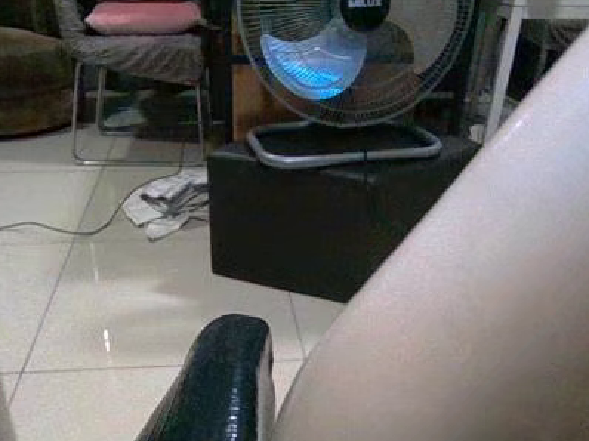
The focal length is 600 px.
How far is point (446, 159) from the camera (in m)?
1.165
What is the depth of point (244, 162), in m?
1.134
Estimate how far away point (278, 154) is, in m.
1.105
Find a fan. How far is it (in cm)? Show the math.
Location: (352, 25)
Opposite edges: (246, 51), (456, 51)
Size in the image = 456 - 246 = 210 px
True size ~ 38.4 cm
Distance = focal length * true size / size in the image = 600 * 38.4 / 210 = 109.7 cm
